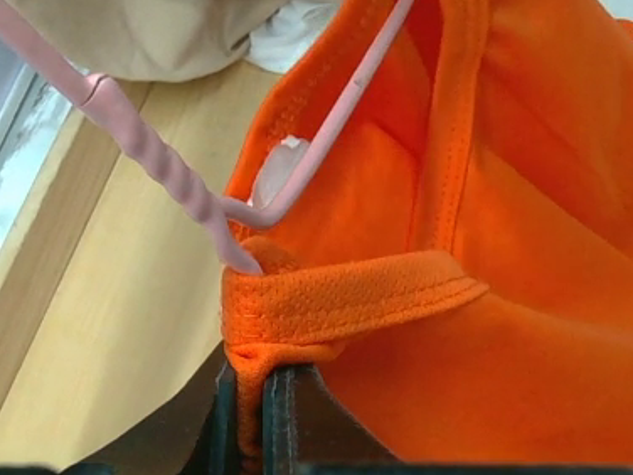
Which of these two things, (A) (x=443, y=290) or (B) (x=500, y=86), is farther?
(B) (x=500, y=86)

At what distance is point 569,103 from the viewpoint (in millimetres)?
227

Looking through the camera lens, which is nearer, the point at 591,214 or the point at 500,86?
the point at 500,86

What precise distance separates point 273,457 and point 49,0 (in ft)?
1.291

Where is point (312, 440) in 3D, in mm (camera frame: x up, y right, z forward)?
(-26, -1, 84)

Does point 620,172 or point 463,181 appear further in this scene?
point 620,172

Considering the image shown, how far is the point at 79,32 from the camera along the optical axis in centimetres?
41.7

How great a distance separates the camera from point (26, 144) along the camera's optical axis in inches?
20.74

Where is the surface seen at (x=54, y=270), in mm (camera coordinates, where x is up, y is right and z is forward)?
(-23, -179, 443)

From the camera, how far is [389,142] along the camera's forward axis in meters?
0.203

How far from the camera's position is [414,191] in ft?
0.688

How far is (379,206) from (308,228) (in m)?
0.028

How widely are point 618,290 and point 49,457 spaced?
0.337 meters

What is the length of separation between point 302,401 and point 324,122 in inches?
3.69

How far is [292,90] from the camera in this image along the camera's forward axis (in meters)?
0.176

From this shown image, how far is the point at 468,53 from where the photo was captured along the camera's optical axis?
0.201 m

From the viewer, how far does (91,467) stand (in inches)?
2.86

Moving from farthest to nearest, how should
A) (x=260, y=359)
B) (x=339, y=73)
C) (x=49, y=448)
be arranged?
(x=49, y=448)
(x=339, y=73)
(x=260, y=359)

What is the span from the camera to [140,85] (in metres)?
0.488

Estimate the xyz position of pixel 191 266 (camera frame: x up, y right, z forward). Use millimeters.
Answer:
(-19, -82, 426)

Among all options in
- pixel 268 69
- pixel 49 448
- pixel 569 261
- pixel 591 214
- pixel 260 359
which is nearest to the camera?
pixel 260 359

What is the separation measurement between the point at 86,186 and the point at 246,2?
0.169 meters

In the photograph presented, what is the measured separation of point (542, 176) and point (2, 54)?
0.486 meters
